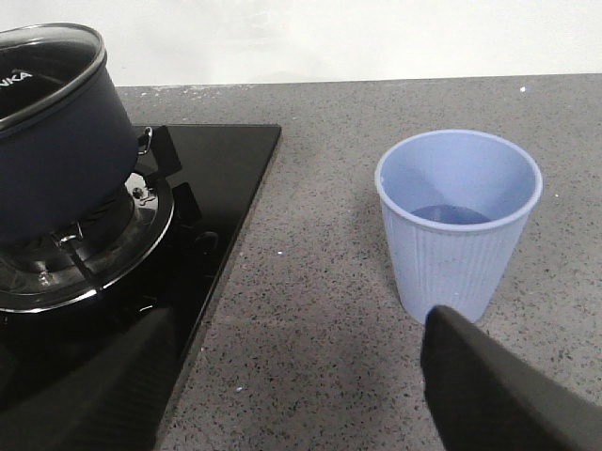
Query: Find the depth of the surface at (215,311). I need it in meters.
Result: 0.33 m
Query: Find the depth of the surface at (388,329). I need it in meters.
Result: 0.30 m
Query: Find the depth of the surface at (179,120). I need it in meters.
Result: 0.53 m
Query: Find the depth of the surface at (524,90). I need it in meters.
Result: 0.48 m
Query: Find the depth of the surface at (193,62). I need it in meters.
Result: 0.56 m
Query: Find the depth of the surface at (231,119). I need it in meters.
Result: 0.52 m
